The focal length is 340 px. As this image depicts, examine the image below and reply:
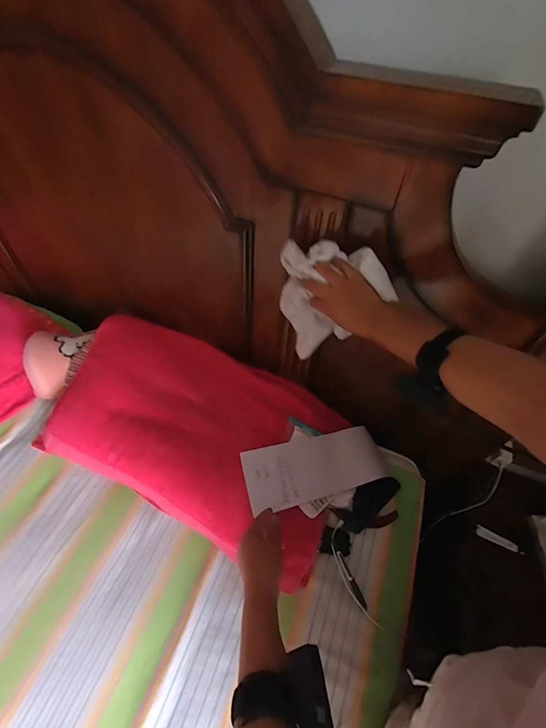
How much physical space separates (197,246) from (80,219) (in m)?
0.310

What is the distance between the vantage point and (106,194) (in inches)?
27.48

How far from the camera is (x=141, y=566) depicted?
2.323ft

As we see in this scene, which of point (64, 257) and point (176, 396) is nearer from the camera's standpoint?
point (176, 396)

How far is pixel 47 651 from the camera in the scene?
2.072 ft

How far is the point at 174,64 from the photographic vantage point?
472 millimetres

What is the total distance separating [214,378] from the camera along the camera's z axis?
0.826m

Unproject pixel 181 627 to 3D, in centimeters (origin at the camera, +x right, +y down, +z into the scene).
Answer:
(-17.0, 49.1, 64.3)

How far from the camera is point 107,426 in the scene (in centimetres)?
77.2

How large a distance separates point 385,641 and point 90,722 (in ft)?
1.720

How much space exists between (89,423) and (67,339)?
277mm

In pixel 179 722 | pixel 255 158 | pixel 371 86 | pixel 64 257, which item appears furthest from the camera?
pixel 64 257

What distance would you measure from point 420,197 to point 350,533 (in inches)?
25.63

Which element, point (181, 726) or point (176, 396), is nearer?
point (181, 726)

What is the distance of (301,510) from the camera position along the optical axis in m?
0.753

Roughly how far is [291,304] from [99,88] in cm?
45.5

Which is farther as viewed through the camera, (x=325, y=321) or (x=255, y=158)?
(x=325, y=321)

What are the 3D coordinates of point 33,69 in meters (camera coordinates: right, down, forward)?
(-0.389, -0.479, 0.561)

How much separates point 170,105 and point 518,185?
58.7 cm

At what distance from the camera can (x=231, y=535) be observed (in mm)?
686

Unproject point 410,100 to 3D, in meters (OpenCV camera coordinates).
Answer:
(0.144, -0.274, 0.359)

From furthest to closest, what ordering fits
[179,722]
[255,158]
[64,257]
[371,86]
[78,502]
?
1. [64,257]
2. [78,502]
3. [179,722]
4. [255,158]
5. [371,86]

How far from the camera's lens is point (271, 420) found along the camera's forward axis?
31.65 inches
